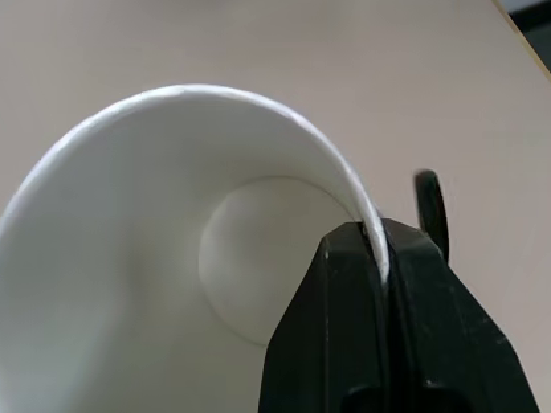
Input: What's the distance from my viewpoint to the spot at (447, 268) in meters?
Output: around 0.072 m
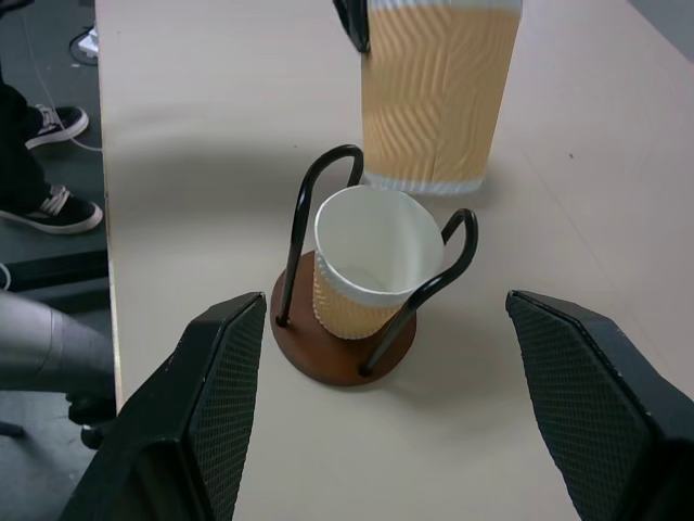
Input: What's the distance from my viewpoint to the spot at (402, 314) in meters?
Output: around 0.221 m
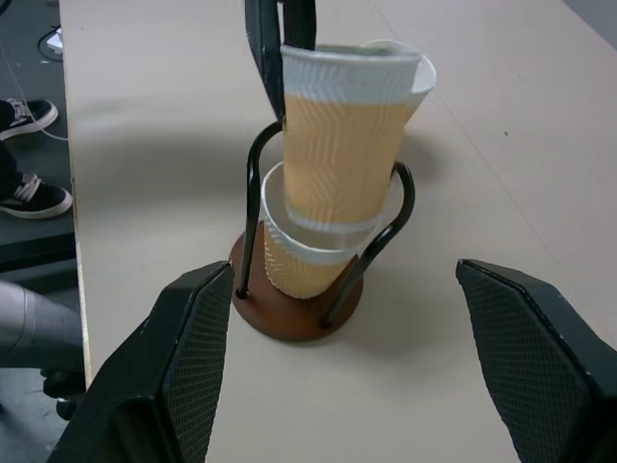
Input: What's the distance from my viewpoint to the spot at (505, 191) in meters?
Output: around 0.395 m
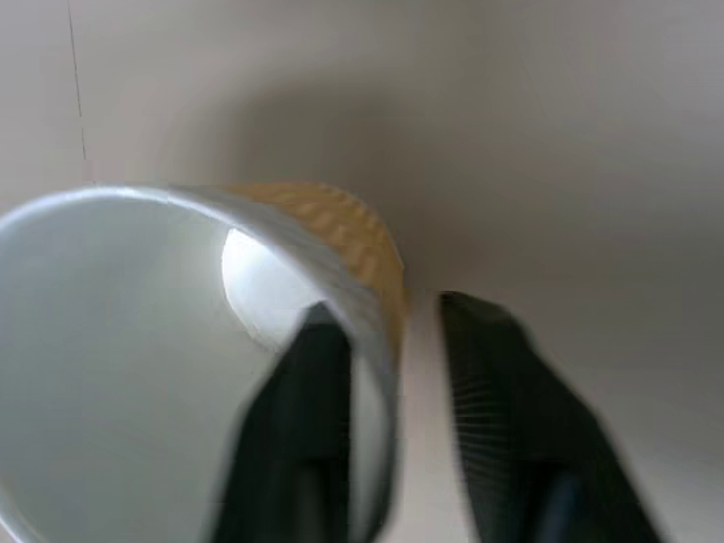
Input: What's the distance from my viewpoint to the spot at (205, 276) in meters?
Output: around 0.161 m
